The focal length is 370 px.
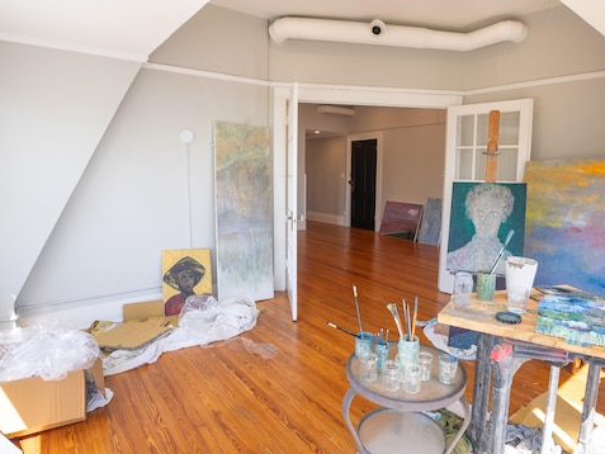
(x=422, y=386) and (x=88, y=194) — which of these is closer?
(x=422, y=386)

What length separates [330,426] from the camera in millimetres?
2078

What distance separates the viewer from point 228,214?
3.72 metres

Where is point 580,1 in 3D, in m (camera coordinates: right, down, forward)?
(1.27, -1.03, 1.55)

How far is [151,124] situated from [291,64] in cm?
151

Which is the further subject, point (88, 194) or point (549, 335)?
point (88, 194)

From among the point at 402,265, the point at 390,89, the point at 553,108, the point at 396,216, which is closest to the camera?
the point at 553,108

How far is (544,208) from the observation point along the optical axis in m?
3.21

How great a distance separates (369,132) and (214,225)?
18.1 ft

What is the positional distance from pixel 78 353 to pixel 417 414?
75.5 inches

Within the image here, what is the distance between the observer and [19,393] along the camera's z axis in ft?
6.90

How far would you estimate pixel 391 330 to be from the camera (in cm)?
327

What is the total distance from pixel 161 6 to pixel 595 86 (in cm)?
349

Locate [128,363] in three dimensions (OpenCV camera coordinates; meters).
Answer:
(-1.20, 0.95, 2.78)

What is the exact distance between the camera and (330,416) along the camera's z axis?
2161mm

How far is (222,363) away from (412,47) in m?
3.49

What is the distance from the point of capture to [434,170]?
6.92 meters

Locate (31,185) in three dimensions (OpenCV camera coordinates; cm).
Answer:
(-189, -30, 282)

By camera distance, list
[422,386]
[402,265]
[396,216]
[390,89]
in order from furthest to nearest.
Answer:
1. [396,216]
2. [402,265]
3. [390,89]
4. [422,386]

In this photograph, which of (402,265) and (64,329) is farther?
(402,265)

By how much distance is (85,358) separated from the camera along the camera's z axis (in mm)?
2303

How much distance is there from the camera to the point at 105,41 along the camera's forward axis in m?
2.61

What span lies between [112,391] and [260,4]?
3359 millimetres
